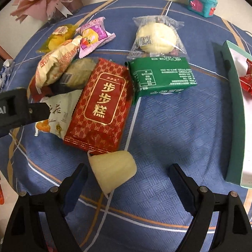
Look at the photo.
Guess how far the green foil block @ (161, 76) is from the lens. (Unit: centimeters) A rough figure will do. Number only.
11

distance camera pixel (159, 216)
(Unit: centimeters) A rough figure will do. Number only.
10

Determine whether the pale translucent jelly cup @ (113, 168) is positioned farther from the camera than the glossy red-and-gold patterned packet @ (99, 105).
No

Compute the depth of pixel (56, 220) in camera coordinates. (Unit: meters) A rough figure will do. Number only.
0.04

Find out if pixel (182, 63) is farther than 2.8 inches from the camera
Yes

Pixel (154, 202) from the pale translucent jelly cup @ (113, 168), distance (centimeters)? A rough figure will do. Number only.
6

